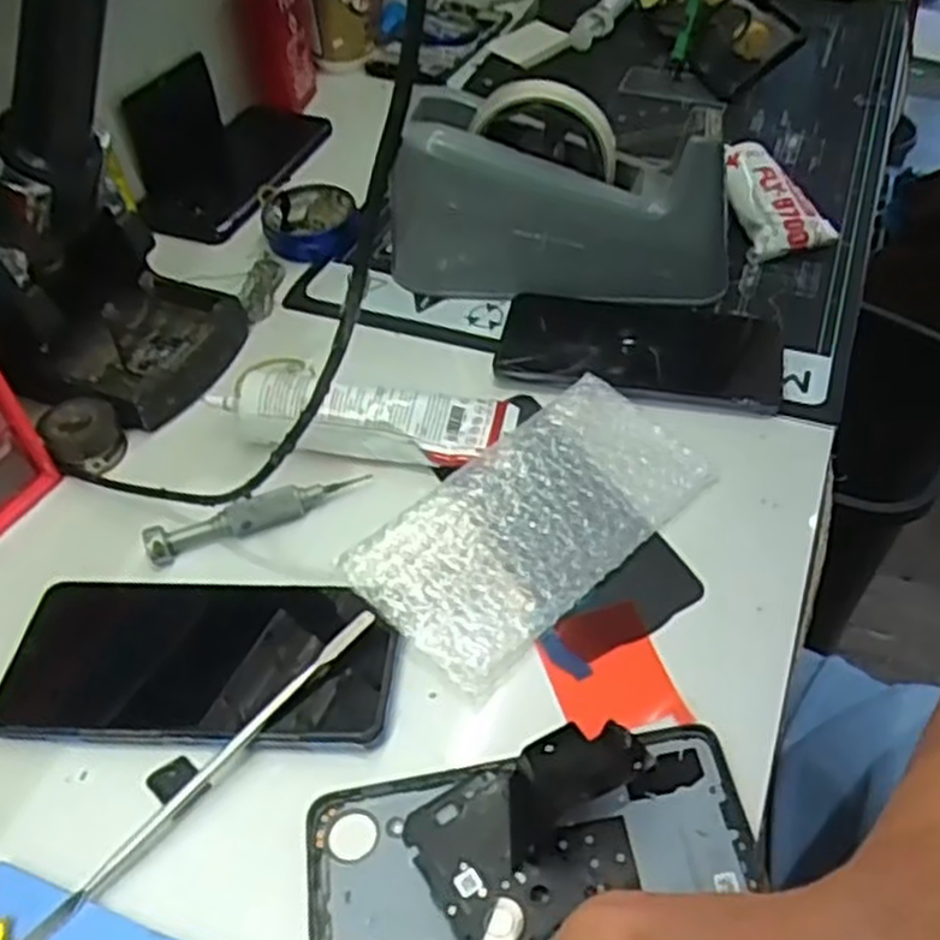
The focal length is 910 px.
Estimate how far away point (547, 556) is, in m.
0.422
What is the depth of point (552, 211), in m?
0.503
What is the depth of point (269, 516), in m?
0.431
